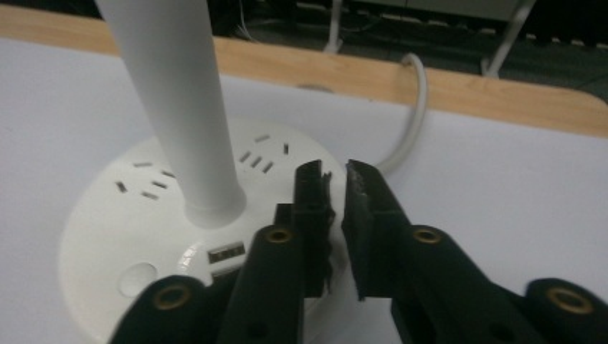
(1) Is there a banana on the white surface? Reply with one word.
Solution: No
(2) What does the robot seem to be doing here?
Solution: Reaching toward a round white base
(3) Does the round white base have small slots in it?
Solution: Yes, it has several.
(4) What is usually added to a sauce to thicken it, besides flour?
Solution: Cornstarch
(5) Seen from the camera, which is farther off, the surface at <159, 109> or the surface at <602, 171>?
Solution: surface at <602, 171>
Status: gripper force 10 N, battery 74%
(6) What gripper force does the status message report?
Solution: The reported gripper force is 10 N.
